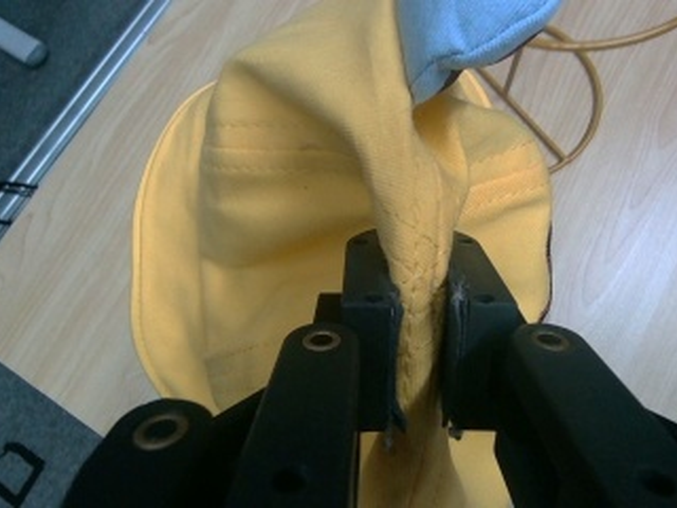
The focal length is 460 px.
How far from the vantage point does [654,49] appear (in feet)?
1.254

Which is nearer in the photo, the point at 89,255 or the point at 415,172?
the point at 415,172

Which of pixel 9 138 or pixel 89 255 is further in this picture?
pixel 9 138

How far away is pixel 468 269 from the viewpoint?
91 millimetres

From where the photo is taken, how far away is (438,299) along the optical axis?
0.090 metres

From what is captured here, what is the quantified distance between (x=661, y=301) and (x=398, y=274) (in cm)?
34.5

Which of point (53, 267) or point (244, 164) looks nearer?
point (244, 164)

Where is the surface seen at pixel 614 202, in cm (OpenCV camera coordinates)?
(22.5, -4.2, 35.9)

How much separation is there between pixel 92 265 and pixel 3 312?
90 mm

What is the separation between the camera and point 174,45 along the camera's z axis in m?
0.463

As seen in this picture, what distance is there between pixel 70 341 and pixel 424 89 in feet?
1.377

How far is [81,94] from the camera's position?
1227 millimetres

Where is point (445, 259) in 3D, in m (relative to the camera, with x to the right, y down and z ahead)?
(0.022, 0.001, 0.092)

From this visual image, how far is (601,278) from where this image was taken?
34.8cm

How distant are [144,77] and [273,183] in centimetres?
38.1

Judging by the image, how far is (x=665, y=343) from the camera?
0.330 m

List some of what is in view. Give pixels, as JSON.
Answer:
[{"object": "yellow hat", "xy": [320, 180]}]

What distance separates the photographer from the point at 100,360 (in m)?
0.402
